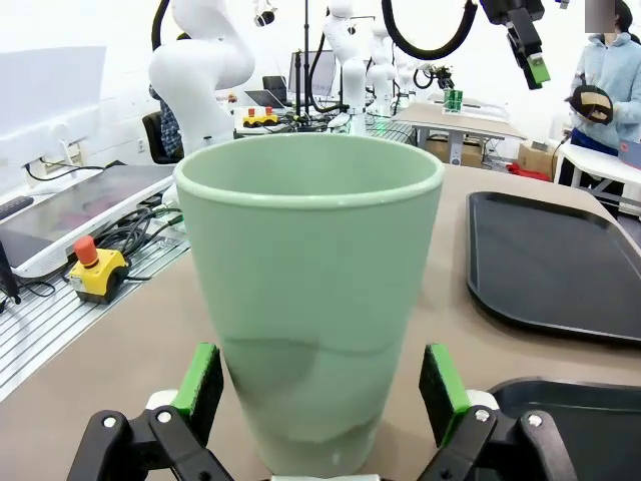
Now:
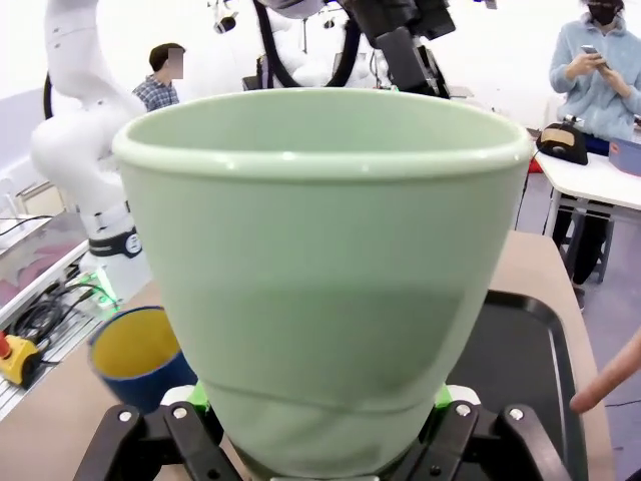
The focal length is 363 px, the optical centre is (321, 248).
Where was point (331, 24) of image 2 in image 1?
[353, 30]
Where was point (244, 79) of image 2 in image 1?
[265, 78]
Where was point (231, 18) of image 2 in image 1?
[271, 13]
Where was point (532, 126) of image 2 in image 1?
[538, 140]
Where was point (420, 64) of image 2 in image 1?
[534, 31]
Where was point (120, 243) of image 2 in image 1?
hidden
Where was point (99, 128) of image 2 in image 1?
[222, 60]
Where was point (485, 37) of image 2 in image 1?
[498, 52]
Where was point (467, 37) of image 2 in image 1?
[480, 51]
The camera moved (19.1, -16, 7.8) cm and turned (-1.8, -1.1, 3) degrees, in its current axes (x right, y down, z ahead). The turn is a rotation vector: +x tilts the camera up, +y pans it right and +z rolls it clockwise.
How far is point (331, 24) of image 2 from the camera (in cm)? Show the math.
In image 1: (353, 30)
Lens distortion: too large to triangulate
Depth ≈ 325.7 cm
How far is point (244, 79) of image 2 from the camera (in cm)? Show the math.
In image 1: (265, 78)
Lens distortion: too large to triangulate
Depth ≈ 391.4 cm
